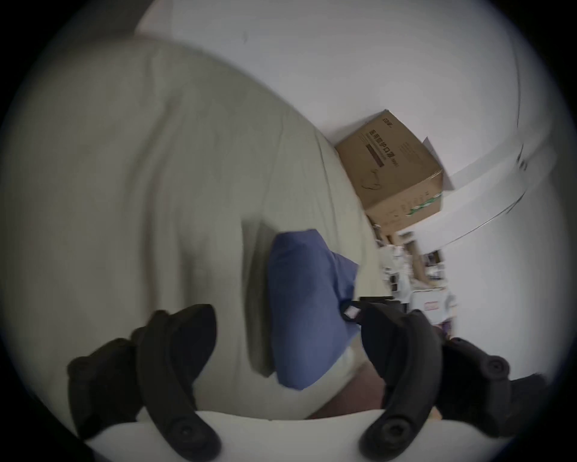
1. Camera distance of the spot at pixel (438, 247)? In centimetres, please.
210.8
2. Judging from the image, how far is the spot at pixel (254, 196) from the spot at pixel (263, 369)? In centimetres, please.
22.2
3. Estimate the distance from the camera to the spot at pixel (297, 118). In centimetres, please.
72.2
